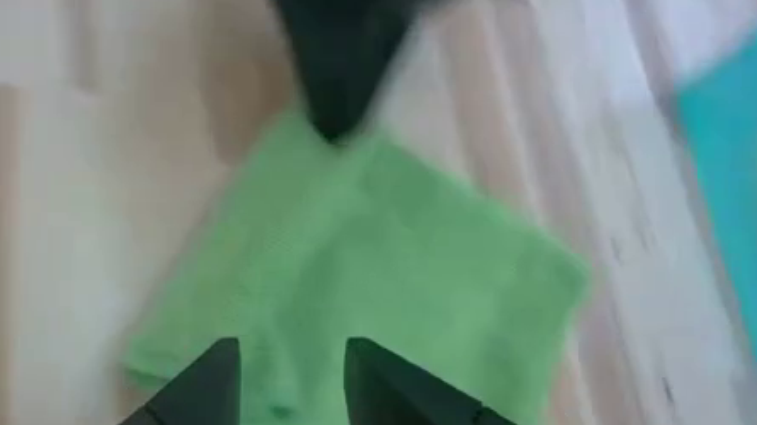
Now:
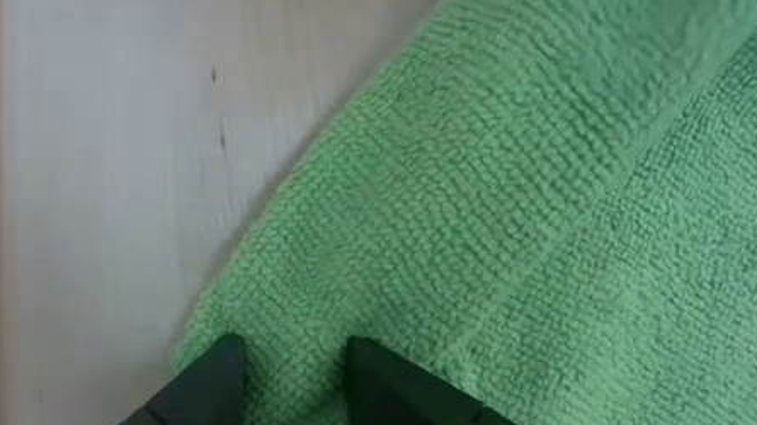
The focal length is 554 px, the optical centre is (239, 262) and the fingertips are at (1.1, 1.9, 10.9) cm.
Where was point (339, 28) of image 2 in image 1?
[192, 189]
